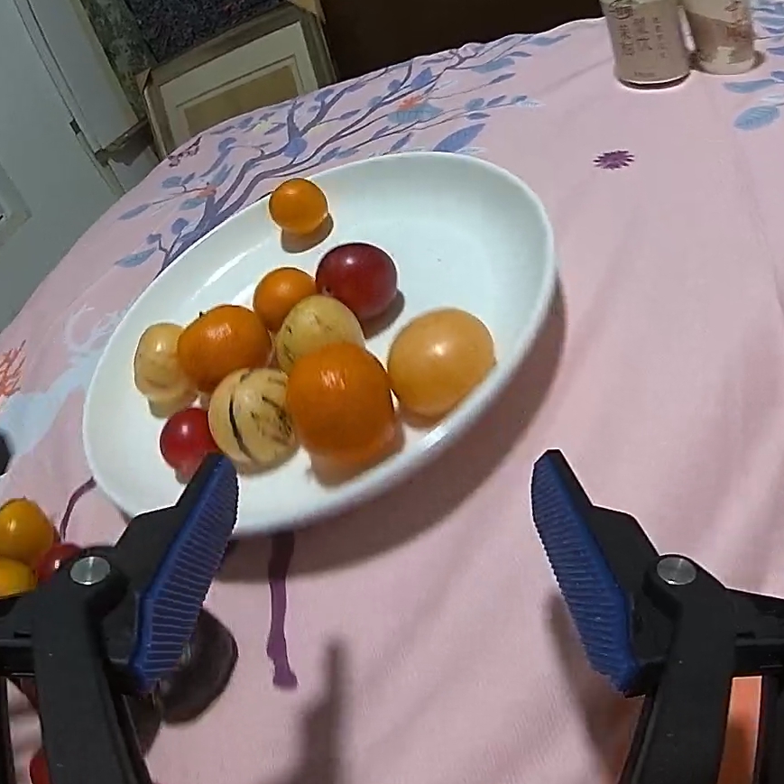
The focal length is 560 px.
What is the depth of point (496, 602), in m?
0.155
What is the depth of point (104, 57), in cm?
143.8
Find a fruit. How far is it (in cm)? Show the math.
Position in the image: (440, 357)
Opposite edges: (397, 397), (478, 320)
Apparent span = sqrt((478 - 397)^2 + (397 - 320)^2) = 112 px
Physical span ≈ 4.1 cm
Distance = focal length * physical span / apparent span = 560 * 4.1 / 112 = 20.5 cm
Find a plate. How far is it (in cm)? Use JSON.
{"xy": [465, 235], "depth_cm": 29.5}
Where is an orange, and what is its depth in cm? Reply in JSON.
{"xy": [225, 341], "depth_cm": 24.6}
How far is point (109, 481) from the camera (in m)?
0.218
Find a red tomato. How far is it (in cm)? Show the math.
Position in the image: (361, 276)
Opposite edges: (326, 253), (393, 300)
Apparent span = sqrt((393 - 326)^2 + (300 - 253)^2) = 82 px
Physical span ≈ 3.8 cm
Distance = focal length * physical span / apparent span = 560 * 3.8 / 82 = 26.0 cm
